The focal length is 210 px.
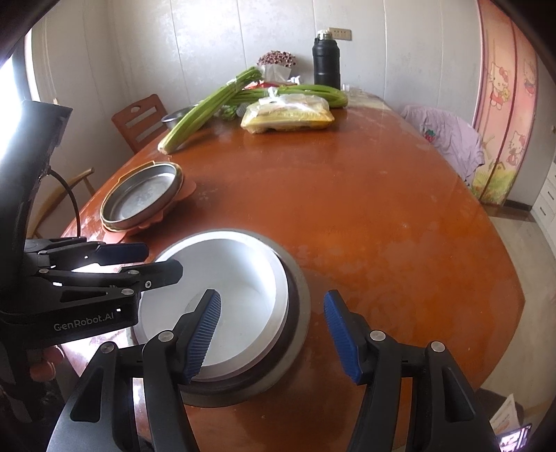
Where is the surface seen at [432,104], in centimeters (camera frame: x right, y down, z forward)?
(97.1, -82.3, 85.3)

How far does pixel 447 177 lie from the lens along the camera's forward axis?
296 mm

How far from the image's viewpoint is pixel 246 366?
94 mm

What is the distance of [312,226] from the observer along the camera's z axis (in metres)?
0.242

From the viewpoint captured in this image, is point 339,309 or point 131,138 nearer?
point 339,309

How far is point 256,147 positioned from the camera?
405 millimetres

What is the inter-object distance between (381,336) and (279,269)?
0.074 metres

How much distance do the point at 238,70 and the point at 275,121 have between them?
0.865m

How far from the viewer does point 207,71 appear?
0.918m

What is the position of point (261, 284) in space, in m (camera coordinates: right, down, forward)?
(-0.009, 0.035, 0.157)

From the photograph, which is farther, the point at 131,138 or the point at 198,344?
the point at 131,138

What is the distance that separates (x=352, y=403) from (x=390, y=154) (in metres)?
0.409

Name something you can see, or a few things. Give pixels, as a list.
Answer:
- cloth-draped chair (448,138)

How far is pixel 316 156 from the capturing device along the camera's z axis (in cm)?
35.6

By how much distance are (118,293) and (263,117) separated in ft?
1.458

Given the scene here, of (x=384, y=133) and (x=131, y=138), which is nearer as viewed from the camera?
(x=384, y=133)

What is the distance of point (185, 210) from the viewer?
28.6 cm

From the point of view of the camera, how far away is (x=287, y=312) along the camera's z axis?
0.116 m
